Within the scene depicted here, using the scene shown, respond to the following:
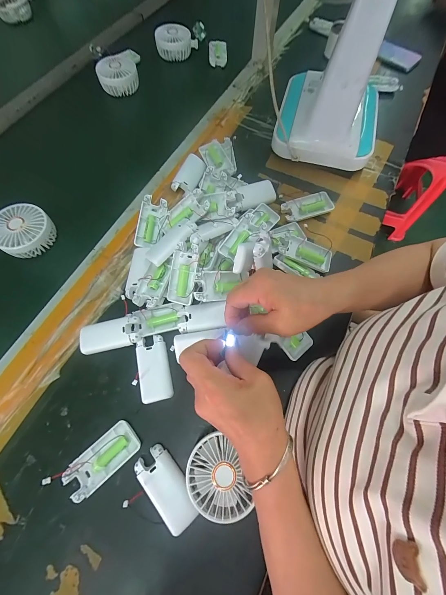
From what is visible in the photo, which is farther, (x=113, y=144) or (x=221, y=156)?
(x=113, y=144)

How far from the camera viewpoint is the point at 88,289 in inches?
15.53

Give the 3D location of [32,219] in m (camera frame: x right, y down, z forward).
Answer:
(-0.314, -0.128, 0.405)

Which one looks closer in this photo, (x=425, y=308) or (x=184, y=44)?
(x=425, y=308)

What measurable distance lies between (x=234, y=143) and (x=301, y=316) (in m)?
0.468

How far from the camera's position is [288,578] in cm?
19.4

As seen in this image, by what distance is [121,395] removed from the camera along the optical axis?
0.355m

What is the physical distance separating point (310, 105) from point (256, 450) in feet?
1.924

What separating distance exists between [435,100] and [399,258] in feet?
2.896

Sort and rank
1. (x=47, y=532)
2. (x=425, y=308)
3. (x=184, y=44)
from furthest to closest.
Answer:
(x=184, y=44)
(x=47, y=532)
(x=425, y=308)

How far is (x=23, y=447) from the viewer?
332mm

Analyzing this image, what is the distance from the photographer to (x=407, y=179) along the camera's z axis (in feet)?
4.614

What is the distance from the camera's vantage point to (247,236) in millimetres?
399

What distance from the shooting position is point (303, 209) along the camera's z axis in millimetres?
465

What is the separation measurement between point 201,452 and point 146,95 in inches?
34.61

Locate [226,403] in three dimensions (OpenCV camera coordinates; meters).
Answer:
(0.002, 0.086, 0.199)

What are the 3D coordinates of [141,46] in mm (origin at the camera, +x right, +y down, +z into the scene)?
(-210, -641, 629)

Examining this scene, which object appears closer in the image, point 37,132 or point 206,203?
point 206,203

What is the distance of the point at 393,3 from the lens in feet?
1.130

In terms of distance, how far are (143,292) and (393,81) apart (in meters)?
0.799

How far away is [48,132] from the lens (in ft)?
2.599

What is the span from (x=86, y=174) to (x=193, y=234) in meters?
0.809

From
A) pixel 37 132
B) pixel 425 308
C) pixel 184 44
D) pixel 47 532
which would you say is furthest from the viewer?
pixel 37 132
